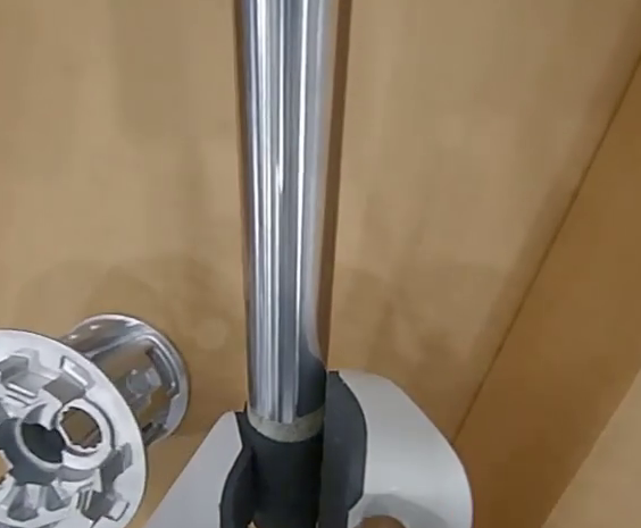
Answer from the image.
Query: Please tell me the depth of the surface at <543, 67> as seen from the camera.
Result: Approximately 15.4 cm
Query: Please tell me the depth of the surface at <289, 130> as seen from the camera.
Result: Approximately 8.8 cm
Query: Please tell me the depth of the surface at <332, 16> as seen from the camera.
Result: Approximately 8.6 cm
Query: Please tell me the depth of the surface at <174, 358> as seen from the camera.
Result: Approximately 17.2 cm
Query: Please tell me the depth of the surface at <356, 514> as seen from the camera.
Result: Approximately 8.6 cm
